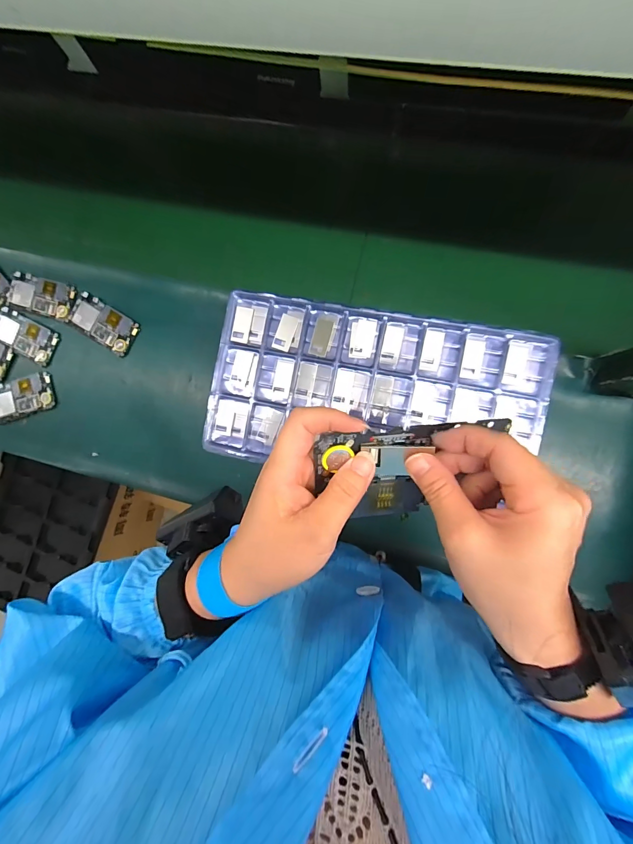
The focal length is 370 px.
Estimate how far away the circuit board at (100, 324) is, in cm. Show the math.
Edges: (73, 305), (133, 343)
Physical span ≈ 11.8 cm
Span in the image = √((133 - 73)² + (343 - 305)²) = 71 px
Depth = focal length × physical span / span in the image = 370 × 11.8 / 71 = 61.5 cm
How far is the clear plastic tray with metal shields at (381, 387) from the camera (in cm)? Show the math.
Edges: (212, 374), (546, 421)
Physical span ≈ 40.6 cm
Span in the image = √((546 - 212)² + (421 - 374)²) = 337 px
Depth = focal length × physical span / span in the image = 370 × 40.6 / 337 = 44.6 cm
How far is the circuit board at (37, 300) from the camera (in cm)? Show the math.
Edges: (8, 288), (74, 305)
Physical span ≈ 11.5 cm
Span in the image = √((74 - 8)² + (305 - 288)²) = 68 px
Depth = focal length × physical span / span in the image = 370 × 11.5 / 68 = 62.6 cm
